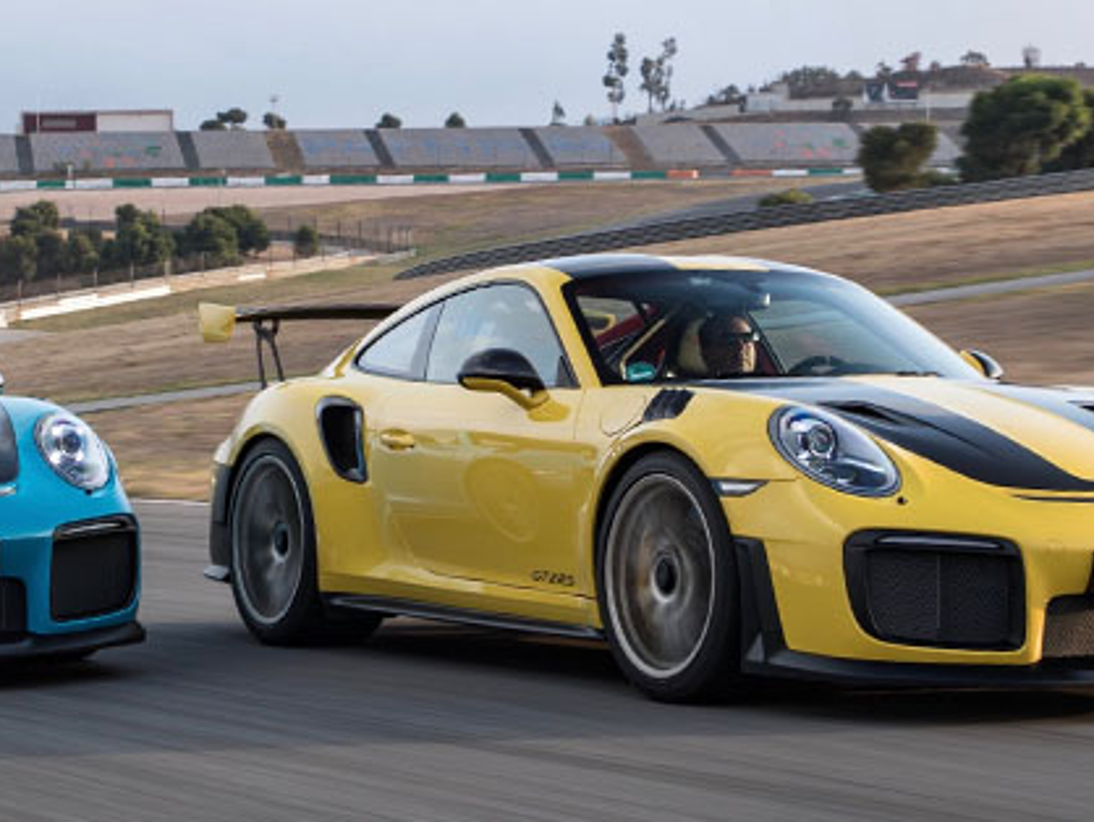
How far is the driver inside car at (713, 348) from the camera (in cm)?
729.7
